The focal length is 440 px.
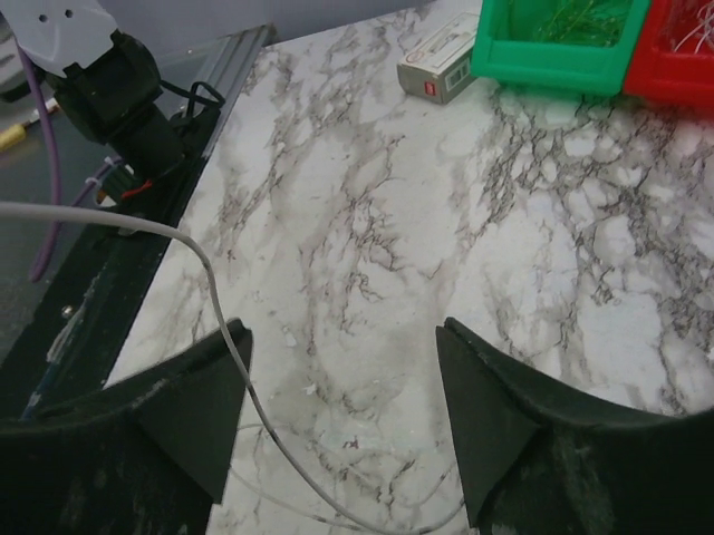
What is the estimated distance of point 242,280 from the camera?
35.5 centimetres

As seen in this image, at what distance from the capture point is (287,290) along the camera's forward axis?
33.4cm

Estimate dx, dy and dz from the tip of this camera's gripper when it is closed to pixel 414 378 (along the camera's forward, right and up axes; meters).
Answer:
(0.114, 0.038, -0.045)

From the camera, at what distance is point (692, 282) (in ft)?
0.801

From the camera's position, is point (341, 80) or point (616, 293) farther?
point (341, 80)

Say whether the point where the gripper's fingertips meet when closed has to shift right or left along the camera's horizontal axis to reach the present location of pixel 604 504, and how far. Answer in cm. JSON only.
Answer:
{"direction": "right", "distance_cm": 3.6}

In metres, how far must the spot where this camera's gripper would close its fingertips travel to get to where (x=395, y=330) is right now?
0.141

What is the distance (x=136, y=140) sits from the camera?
0.429 m

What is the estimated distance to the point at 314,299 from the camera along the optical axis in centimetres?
32.2

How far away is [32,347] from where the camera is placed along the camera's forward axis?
0.386 m

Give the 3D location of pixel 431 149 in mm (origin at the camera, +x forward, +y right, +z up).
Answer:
(374, 61, 104)

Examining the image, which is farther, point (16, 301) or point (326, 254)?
point (16, 301)

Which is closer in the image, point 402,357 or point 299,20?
point 402,357

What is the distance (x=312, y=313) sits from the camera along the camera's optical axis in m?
0.315

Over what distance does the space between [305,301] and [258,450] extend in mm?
107

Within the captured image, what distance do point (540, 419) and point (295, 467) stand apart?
222mm

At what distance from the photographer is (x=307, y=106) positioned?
47.7 centimetres

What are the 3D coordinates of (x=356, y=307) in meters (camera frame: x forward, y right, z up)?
(0.306, -0.003, -0.025)

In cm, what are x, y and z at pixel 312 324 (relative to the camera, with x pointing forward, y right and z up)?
(30.9, -3.3, -3.8)

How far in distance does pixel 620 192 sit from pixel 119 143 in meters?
0.440

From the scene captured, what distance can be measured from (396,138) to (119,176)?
0.332 metres

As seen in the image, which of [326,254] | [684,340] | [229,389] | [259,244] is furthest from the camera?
[259,244]

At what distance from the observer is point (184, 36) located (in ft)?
2.194

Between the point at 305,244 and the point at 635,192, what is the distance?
24.0 cm

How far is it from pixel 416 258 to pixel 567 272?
3.89 inches

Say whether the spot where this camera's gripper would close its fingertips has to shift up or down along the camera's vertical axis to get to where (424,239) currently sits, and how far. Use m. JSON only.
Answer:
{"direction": "up", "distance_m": 0.043}

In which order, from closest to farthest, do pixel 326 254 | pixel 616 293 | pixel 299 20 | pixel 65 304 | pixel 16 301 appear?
pixel 616 293 → pixel 326 254 → pixel 65 304 → pixel 16 301 → pixel 299 20
